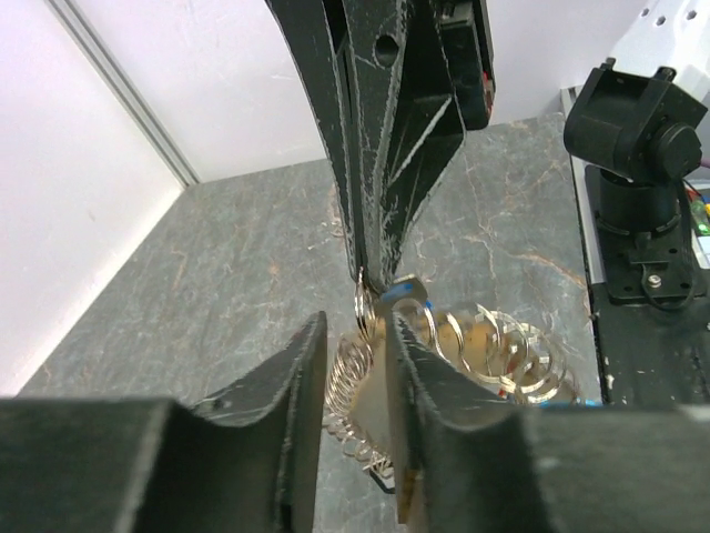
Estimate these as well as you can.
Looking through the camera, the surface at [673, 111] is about 30.8 centimeters away.
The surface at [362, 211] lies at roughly 15.3 centimeters from the camera.
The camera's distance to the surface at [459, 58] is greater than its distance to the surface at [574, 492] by 13.0 centimeters.
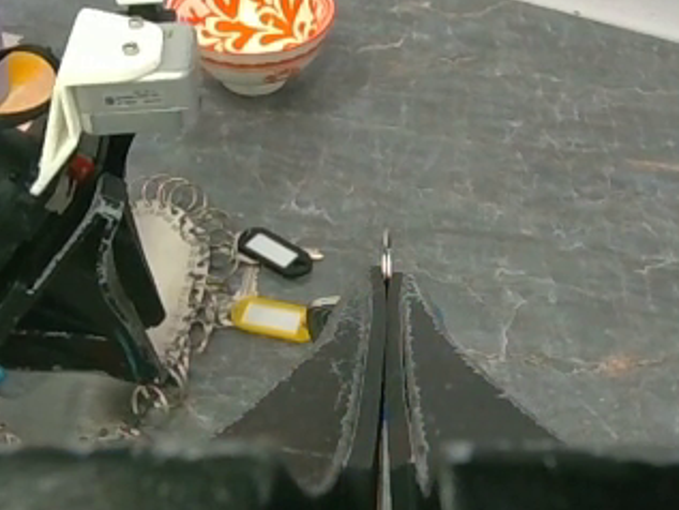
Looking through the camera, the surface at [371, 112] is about 58.4 centimeters away.
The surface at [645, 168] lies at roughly 55.2 centimeters from the camera.
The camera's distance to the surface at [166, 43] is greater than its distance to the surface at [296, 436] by 21.8 centimeters.
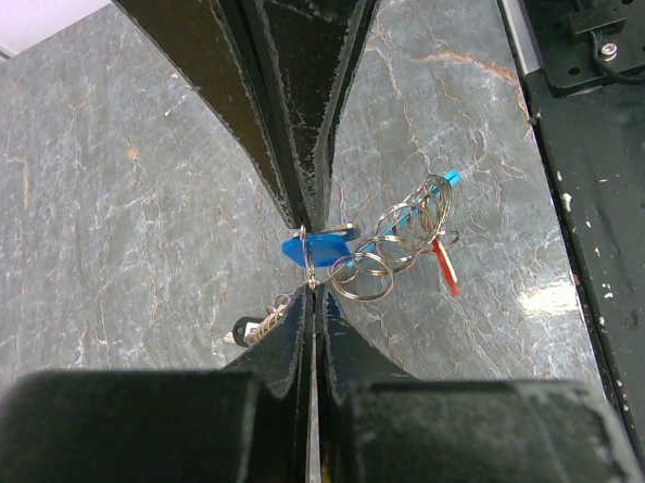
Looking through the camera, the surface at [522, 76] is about 29.3 centimeters away.
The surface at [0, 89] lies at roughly 62.8 centimeters from the camera.
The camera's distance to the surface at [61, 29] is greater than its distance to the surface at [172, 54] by 57.8 centimeters.
